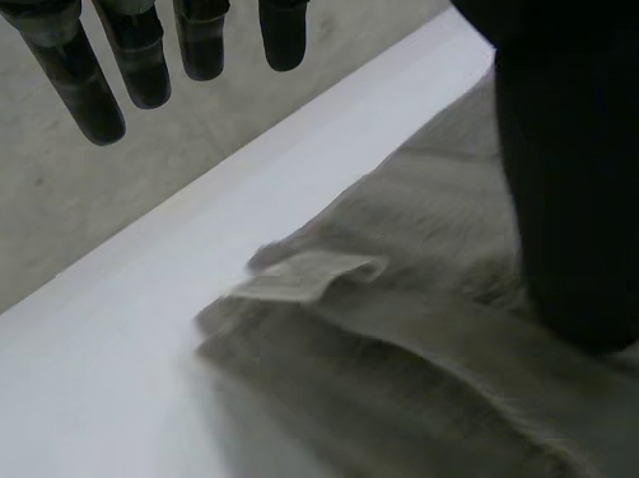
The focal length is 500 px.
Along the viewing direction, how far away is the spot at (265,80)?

roughly 668 millimetres

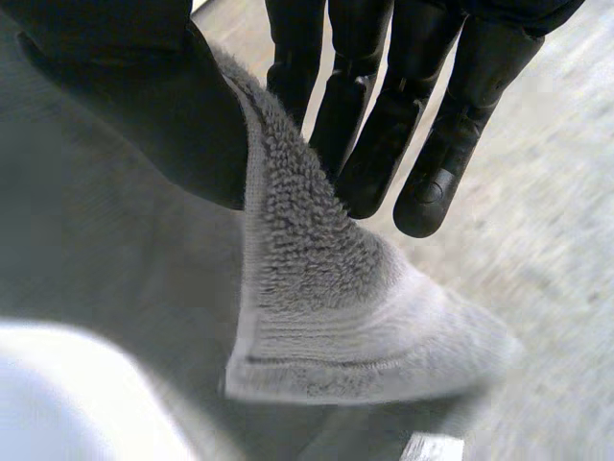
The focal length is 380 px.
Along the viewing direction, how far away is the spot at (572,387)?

roughly 518 millimetres

